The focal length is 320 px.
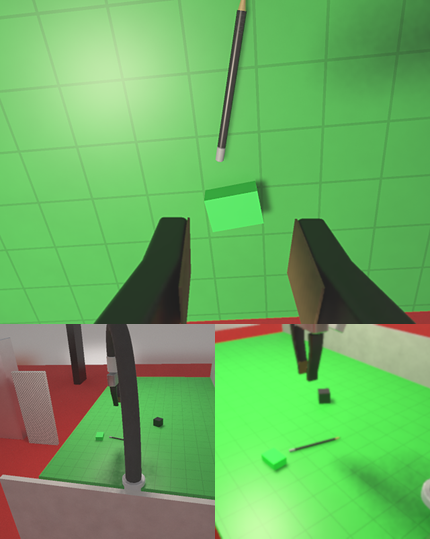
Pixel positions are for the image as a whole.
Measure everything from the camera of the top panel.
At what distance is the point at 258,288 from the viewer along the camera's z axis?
0.380m

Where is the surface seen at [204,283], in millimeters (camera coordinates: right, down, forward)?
(-12, 143, 379)

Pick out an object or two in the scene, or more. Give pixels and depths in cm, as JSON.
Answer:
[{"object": "pen", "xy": [231, 79], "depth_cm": 27.2}, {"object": "block", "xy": [233, 207], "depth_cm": 30.9}]

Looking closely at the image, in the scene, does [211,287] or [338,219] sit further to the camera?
[211,287]

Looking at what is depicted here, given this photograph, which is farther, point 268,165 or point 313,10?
point 268,165

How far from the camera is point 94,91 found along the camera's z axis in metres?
0.287

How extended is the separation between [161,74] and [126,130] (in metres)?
0.063

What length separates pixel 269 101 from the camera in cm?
28.7

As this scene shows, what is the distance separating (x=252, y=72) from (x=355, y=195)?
163mm

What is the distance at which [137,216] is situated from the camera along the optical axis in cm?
34.2

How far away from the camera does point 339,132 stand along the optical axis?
297 mm

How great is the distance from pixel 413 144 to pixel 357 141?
0.052 metres

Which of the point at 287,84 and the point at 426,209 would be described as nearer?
the point at 287,84

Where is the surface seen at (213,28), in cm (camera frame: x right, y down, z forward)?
(-0.1, -10.9, 26.3)

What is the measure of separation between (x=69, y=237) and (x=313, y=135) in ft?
0.924

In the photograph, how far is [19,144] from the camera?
0.311 m

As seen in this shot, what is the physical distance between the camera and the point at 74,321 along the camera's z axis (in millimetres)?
413

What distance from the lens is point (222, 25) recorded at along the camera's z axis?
0.262 meters
